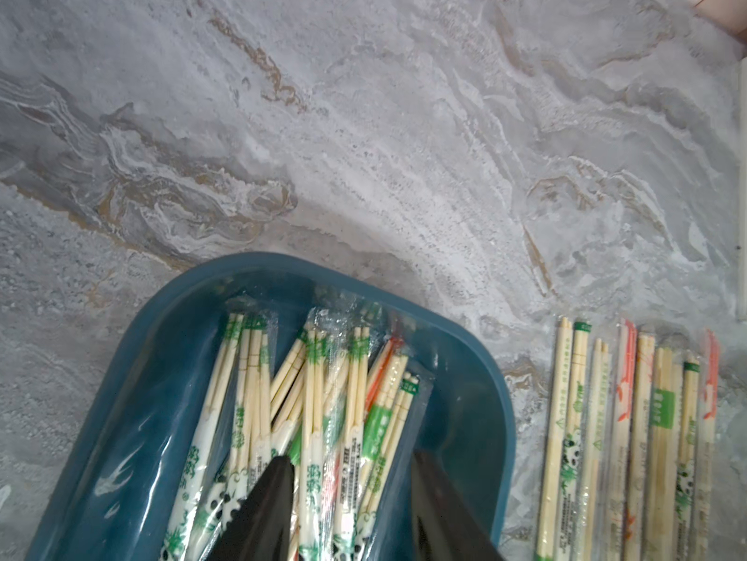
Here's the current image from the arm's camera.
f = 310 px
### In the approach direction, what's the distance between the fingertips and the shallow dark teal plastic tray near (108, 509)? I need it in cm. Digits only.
2.0

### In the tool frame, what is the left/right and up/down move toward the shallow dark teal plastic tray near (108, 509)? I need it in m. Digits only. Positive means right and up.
(-0.108, -0.057)

